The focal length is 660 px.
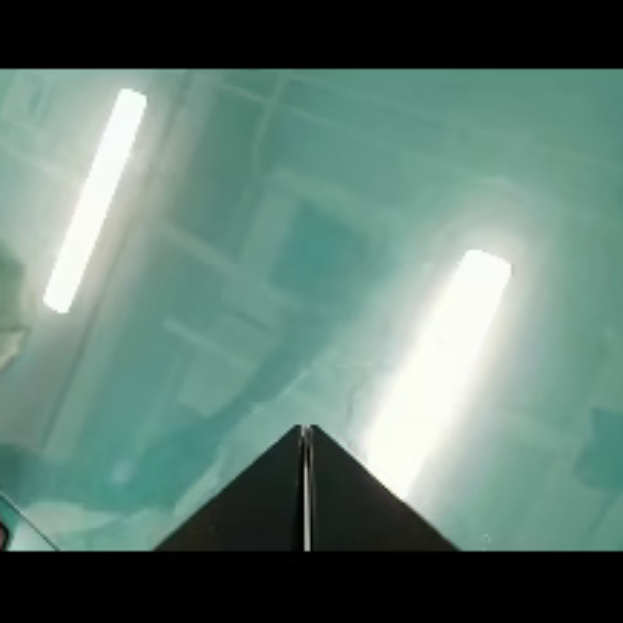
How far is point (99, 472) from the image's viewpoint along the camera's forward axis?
514 millimetres

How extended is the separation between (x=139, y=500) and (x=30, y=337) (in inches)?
7.15

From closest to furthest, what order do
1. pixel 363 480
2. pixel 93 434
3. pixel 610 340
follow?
pixel 363 480, pixel 610 340, pixel 93 434

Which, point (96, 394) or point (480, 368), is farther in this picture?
point (96, 394)

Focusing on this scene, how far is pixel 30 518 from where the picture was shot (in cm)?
54.9

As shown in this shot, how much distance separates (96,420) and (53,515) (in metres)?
0.096

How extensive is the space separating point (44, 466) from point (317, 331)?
0.288 meters

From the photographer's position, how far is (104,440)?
513 mm

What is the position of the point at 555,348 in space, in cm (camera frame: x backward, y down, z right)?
(-35.9, 2.0, 13.0)

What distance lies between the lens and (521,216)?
0.374 metres

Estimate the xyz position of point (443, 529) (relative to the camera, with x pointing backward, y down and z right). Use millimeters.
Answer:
(-377, 125, 76)

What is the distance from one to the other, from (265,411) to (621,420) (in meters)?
0.212

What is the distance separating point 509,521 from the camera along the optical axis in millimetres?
360

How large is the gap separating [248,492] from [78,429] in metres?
0.448

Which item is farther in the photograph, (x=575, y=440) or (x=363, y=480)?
(x=575, y=440)

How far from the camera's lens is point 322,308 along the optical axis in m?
0.425

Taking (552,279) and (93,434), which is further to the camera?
(93,434)

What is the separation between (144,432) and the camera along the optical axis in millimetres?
492

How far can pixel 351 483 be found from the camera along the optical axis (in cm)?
12.7

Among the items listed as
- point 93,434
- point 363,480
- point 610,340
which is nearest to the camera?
point 363,480

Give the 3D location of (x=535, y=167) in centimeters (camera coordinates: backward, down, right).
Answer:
(-37.4, -7.8, 12.2)

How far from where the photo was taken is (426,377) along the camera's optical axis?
391 mm

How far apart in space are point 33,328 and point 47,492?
5.57 inches
